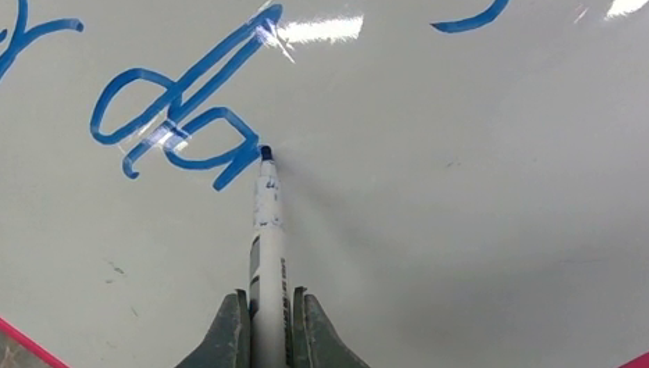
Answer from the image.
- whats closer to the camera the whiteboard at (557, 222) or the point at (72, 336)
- The whiteboard at (557, 222)
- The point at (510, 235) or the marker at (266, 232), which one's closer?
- The marker at (266, 232)
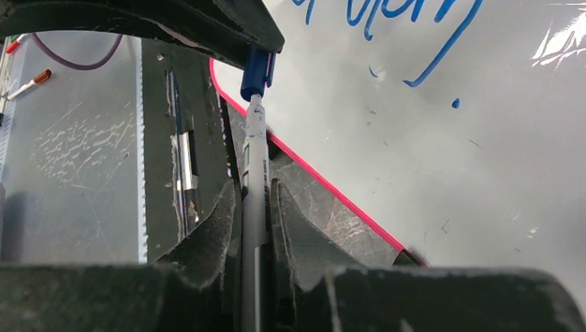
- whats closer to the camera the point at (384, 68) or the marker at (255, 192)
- The marker at (255, 192)
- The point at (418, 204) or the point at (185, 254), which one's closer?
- The point at (185, 254)
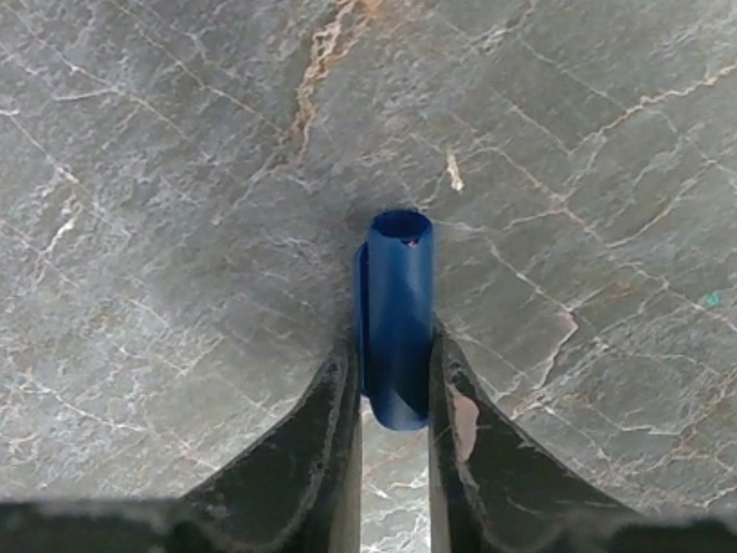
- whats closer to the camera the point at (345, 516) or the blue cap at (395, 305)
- The point at (345, 516)
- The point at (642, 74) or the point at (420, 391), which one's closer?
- The point at (642, 74)
